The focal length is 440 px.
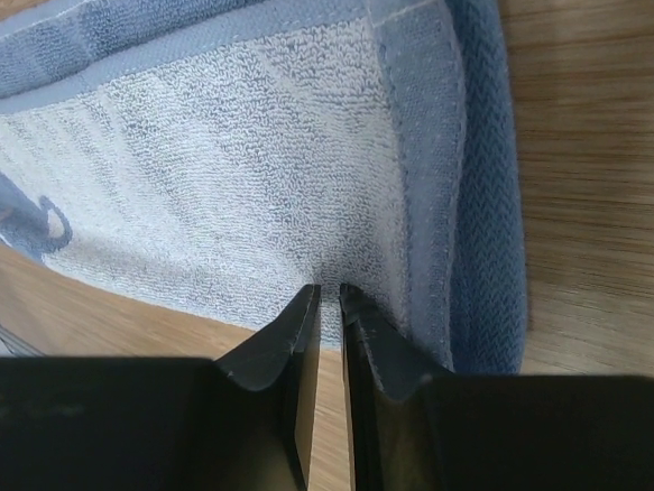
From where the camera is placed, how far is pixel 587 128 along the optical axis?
8.3cm

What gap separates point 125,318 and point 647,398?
32.7 cm

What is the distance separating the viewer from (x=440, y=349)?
4.72 inches

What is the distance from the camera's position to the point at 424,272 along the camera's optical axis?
0.377ft

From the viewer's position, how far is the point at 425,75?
0.091m

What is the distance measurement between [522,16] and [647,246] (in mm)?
53

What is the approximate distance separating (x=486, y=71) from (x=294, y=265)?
0.091 meters

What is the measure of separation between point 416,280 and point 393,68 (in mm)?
54

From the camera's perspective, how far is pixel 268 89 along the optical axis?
0.118 m

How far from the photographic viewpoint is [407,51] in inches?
3.56

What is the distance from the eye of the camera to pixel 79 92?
0.172 meters

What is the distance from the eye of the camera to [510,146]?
0.091 m

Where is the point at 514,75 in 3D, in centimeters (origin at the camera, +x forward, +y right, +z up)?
(8.6, 3.7, 3.4)

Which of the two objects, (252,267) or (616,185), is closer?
(616,185)

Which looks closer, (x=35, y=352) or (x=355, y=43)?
(x=355, y=43)

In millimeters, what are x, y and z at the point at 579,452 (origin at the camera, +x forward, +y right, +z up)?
(30, 18, -14)

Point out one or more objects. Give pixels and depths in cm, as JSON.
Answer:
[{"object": "towel", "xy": [237, 163], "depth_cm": 14.2}]

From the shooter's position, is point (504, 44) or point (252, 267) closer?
point (504, 44)
